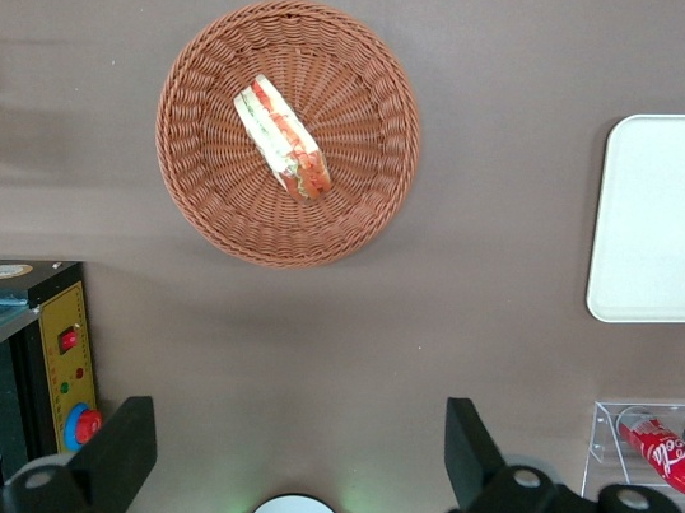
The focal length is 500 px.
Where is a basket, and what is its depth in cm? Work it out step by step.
Position in the image: (332, 69)
Endpoints: (288, 0), (288, 266)
Apparent span = 266 − 0 = 266 px
Physical span ≈ 29.0 cm
Depth = focal length × physical span ÷ apparent span = 500 × 29.0 ÷ 266 = 54.5 cm
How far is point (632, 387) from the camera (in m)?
0.68
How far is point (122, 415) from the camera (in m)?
0.13
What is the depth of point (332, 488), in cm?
73.0
